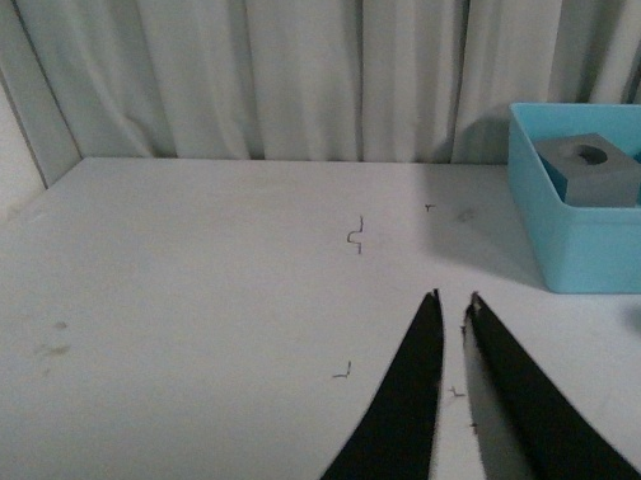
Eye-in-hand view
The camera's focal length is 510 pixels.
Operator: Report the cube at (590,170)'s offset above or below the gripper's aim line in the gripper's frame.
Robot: 165 millimeters down
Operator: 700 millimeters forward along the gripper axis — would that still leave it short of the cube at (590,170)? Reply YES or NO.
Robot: NO
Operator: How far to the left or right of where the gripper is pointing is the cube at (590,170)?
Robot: 184 millimeters to the right
